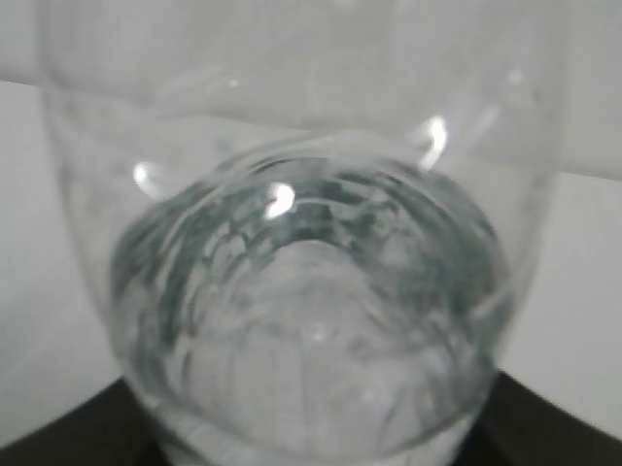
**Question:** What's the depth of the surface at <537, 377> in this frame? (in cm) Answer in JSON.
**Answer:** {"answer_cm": 27.4}

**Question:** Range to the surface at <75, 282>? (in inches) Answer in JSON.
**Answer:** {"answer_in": 13.0}

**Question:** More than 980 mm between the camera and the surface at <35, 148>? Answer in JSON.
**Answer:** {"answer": false}

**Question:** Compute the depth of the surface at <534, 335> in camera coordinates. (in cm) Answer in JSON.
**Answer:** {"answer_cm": 30.0}

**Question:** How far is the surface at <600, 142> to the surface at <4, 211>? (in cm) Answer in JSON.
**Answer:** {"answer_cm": 53.5}

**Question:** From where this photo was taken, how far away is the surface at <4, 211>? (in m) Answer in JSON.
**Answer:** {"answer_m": 0.397}

